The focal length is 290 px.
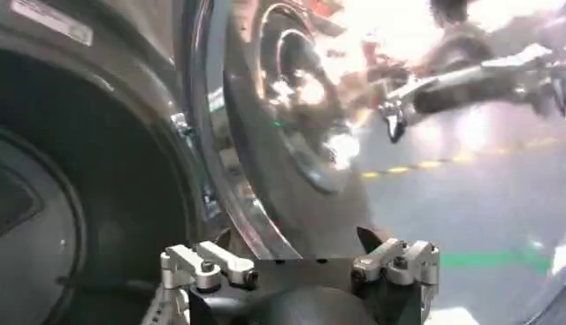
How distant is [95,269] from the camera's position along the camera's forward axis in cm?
83.8

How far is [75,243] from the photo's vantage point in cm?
86.3

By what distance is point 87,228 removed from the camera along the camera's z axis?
0.862 meters

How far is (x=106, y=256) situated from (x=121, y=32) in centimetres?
70.2

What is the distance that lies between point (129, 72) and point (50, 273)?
2.506ft

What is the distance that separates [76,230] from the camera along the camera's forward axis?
86.6cm

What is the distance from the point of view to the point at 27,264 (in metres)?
0.792

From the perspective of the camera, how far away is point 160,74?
412 millimetres

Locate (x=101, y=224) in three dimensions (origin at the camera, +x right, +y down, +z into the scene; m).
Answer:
(-0.533, 0.171, 0.845)

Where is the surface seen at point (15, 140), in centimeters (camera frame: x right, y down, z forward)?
(-71.5, -6.8, 77.3)

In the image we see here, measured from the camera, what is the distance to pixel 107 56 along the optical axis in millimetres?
367

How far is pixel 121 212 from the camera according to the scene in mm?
806

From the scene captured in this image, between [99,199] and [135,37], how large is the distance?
2.047ft

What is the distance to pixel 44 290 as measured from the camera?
813 millimetres

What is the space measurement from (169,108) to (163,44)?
87mm

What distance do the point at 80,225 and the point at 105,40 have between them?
721 millimetres

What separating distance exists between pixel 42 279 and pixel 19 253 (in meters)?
0.092

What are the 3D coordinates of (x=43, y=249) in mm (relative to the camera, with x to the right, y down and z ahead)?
(-679, 236, 819)
